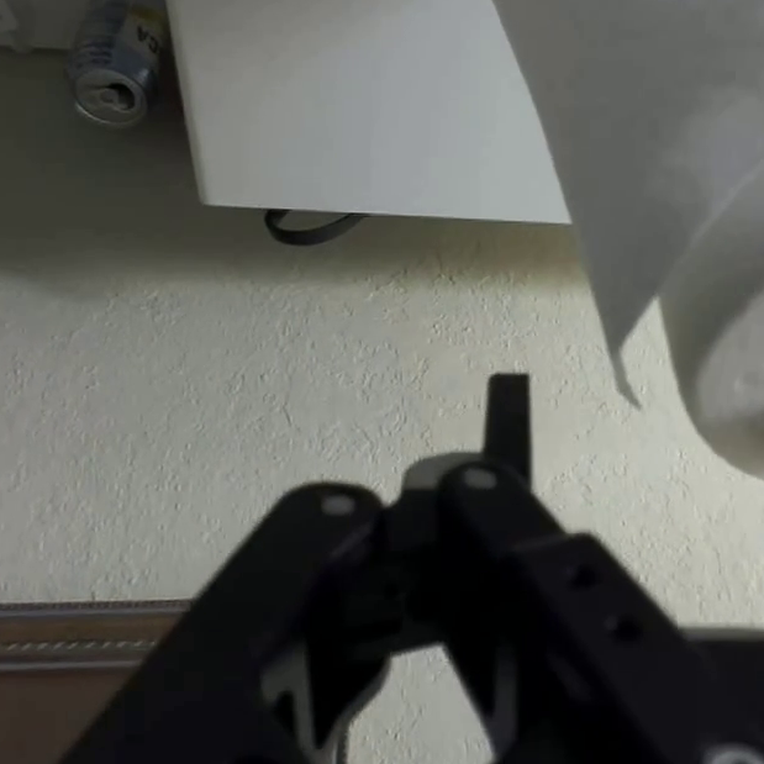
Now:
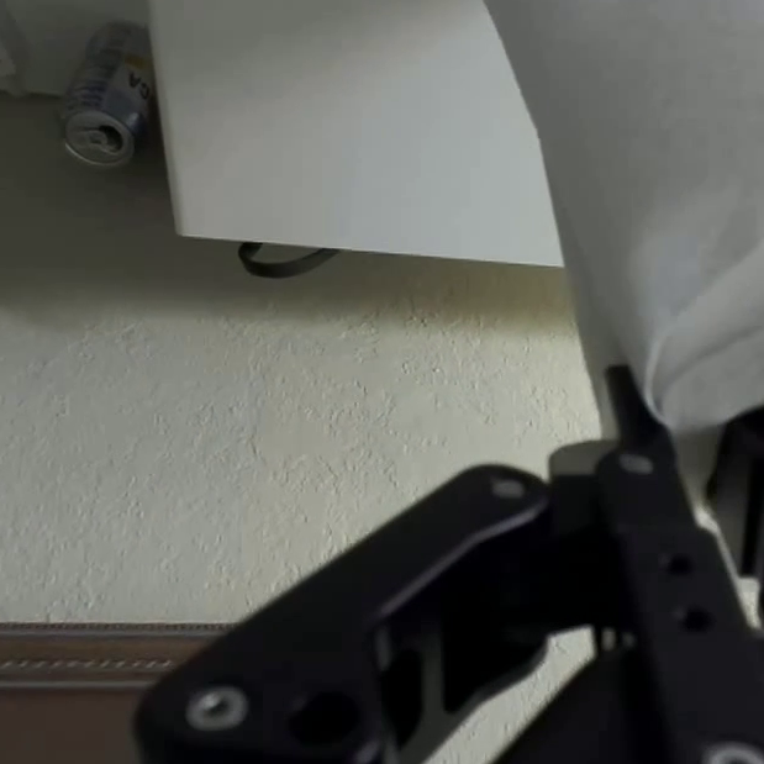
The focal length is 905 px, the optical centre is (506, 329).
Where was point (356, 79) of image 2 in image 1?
[385, 38]
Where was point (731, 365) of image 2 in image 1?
moved
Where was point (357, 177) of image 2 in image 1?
[387, 139]
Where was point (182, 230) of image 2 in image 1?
[205, 197]
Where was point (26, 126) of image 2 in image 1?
[33, 84]
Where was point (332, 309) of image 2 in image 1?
[359, 269]
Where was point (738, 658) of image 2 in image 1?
on the gripper
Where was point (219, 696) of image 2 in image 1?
on the gripper
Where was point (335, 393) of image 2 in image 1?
[366, 356]
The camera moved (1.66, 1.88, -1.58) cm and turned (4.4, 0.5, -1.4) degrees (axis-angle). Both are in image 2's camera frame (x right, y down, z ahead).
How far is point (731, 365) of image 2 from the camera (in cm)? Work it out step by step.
Match in image 1: it moved, so can't triangulate
Estimated depth ~ 13.2 cm
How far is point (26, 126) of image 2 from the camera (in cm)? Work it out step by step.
Match in image 1: (33, 84)
Lens distortion: small
Corrected for the turn = (33, 84) rotated by (-4.4, -0.5, 1.4) degrees = (37, 145)
Parallax in y = 145 - 126 = 19 px
Pixels from centre = 145 - 329 = -184 px
Depth = (focal length * move down - pixels from centre * move ahead) / parallax = (905 * 1.88 - (-184) * (-1.58)) / 19 = (1701.4 - 290.72) / 19 = 1410.68 / 19 = 74.2 cm
